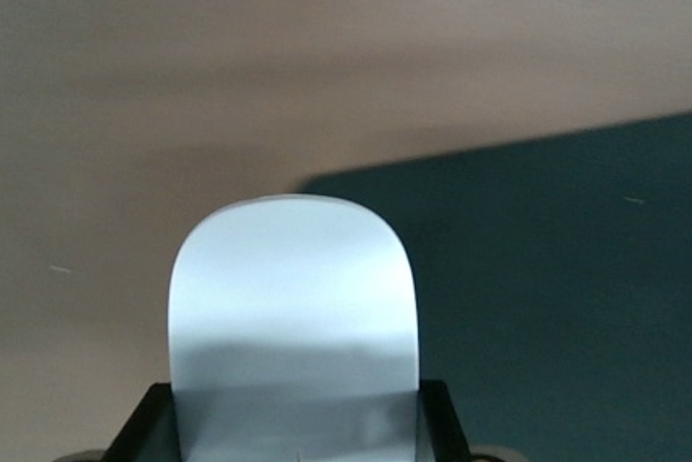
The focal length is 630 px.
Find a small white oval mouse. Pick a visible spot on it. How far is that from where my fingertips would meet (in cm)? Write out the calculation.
Where the fingertips would meet: at (299, 410), depth ≈ 16.4 cm
Small white oval mouse: at (295, 359), depth ≈ 14.7 cm
Ahead = object depth − fingertip depth = 14.7 − 16.4 = -1.7 cm
Right of the fingertips ≈ 0.0 cm
Down from the fingertips ≈ -1.8 cm
Distance = √(ahead² + right² + down²) = √((-1.7)² + 0.0² + (-1.8)²) = 2.5 cm
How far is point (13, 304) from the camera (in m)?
0.227
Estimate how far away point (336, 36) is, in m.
0.193
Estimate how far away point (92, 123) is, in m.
0.201
